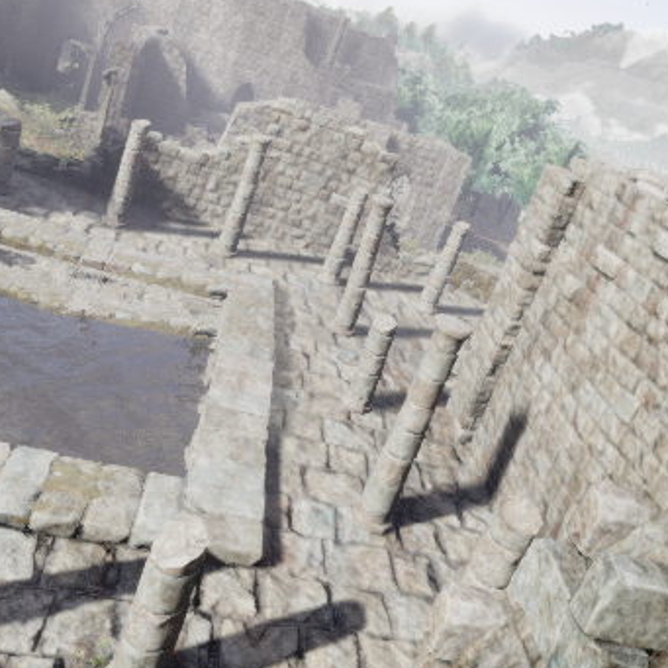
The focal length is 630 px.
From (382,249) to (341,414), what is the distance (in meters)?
10.3

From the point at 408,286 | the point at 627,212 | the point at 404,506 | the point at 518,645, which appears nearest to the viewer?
the point at 518,645

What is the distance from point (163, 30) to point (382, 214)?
1423 inches

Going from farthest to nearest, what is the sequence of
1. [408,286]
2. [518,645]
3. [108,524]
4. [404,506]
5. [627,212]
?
[408,286] → [404,506] → [627,212] → [108,524] → [518,645]

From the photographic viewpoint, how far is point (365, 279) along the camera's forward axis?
1692 centimetres

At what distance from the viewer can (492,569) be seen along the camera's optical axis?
738cm

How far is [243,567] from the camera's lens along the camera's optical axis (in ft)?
32.6

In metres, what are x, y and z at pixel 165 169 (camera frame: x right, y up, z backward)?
(-5.72, 5.69, -21.05)

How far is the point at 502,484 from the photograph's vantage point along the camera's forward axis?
13.1 metres

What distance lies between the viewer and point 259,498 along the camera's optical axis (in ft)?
35.3

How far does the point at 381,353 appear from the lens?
14.0 metres

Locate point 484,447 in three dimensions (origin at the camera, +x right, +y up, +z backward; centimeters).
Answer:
(335, -238, -1424)

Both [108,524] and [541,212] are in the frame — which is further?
[541,212]

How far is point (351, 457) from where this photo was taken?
43.1 ft

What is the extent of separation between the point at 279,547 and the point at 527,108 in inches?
2036

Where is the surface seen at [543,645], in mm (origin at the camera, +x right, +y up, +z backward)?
(1087, -1554, -3489)

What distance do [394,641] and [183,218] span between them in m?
15.8

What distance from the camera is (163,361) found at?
561 inches

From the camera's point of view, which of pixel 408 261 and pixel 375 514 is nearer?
pixel 375 514

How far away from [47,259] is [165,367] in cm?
507

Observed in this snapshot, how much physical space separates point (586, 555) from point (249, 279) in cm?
1515

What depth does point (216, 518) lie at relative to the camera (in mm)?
10116

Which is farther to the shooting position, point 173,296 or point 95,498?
point 173,296
